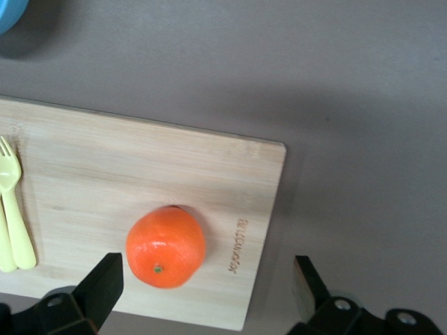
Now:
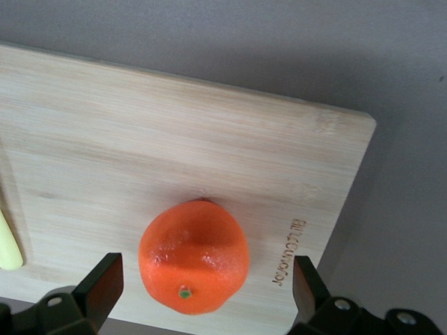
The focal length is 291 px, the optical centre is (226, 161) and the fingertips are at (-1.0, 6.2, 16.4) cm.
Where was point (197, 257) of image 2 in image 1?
[166, 244]
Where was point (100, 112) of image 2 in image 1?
[99, 147]
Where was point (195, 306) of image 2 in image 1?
[165, 280]
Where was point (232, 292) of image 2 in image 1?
[194, 270]
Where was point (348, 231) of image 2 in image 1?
[281, 228]
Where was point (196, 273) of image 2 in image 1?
[166, 255]
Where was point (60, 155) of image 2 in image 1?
[70, 177]
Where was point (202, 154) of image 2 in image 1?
[170, 174]
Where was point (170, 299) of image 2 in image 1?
[147, 274]
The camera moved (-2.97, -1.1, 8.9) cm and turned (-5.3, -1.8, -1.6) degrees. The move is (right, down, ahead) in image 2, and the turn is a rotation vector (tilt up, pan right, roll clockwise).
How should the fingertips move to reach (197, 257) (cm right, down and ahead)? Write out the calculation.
Same point in image 1: (166, 244)
Lens distortion: small
Corrected for the turn = (166, 244) rotated by (5.3, 1.8, 1.6) degrees = (175, 214)
Disparity in y = 214 - 257 = -43 px
Pixels from centre = 214 - 161 = 53 px
Depth = (focal length * move down - pixels from centre * move ahead) / disparity = (291 * (-1.1) - 53 * 8.9) / (-43) = (-320.1 - 471.7) / (-43) = -791.8 / (-43) = 18.4 cm
Right of the camera = (x - centre x) * depth / focal length = (197 - 226) * 18.4 / 291 = -1.8 cm
Down from the camera = (y - centre y) * depth / focal length = (257 - 161) * 18.4 / 291 = 6.1 cm
From the fingertips = (right, down, depth) - fingertips = (-1.8, 6.1, 18.4) - (-1.0, 6.2, 16.4) = (-0.8, -0.1, 2.0) cm
Would closing now pinch that exact spot? no
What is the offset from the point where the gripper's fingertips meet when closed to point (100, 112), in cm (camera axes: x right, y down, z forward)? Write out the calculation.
Same point in image 1: (99, 147)
Lens distortion: small
Corrected for the turn = (99, 147) rotated by (5.3, 1.8, 1.6) degrees = (109, 117)
Disparity in x = 109 - 100 = 9 px, too small to triangulate
Depth by eye: about 19.4 cm
Right of the camera = (x - centre x) * depth / focal length = (100 - 226) * 19.4 / 291 = -8.4 cm
Down from the camera = (y - centre y) * depth / focal length = (112 - 161) * 19.4 / 291 = -3.3 cm
From the fingertips = (right, down, depth) - fingertips = (-8.4, -3.3, 19.4) - (-1.0, 6.2, 16.4) = (-7.4, -9.5, 3.0) cm
Would closing now pinch that exact spot? no
